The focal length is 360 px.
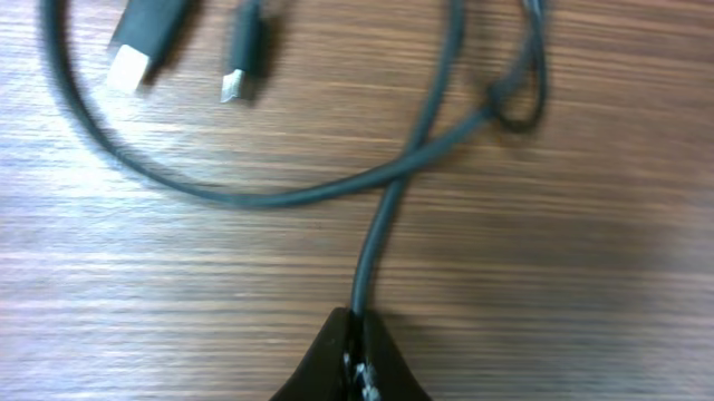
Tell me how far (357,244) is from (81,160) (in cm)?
7.6

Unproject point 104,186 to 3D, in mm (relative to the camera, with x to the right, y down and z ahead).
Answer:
(-66, -4, 94)

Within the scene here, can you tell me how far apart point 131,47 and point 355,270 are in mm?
84

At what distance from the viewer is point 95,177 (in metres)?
0.09

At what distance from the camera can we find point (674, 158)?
0.353ft

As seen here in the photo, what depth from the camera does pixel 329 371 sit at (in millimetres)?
62

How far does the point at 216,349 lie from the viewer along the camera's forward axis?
0.10 metres

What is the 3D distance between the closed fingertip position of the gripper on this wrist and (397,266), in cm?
2.0

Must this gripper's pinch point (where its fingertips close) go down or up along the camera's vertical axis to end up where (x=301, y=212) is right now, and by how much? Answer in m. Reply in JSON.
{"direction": "up", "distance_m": 0.031}

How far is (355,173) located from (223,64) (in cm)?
4.6

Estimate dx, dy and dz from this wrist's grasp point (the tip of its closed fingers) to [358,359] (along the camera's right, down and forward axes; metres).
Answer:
(0.001, 0.007, -0.002)

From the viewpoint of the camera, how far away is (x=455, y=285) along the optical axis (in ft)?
0.33

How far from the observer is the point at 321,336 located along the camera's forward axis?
0.249ft

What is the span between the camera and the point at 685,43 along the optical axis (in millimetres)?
109

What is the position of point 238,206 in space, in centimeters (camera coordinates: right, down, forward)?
(-3.2, 0.1, 9.7)

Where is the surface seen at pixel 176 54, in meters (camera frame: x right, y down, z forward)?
(-0.048, -0.040, 0.096)

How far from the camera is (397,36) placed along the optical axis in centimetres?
10.1

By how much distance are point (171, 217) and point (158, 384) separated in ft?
0.14

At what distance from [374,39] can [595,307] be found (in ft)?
0.33

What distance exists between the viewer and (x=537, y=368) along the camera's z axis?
10.2 centimetres

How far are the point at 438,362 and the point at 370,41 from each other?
0.09 metres

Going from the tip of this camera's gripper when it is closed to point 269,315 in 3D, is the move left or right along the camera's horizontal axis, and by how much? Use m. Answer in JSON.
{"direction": "left", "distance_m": 0.023}
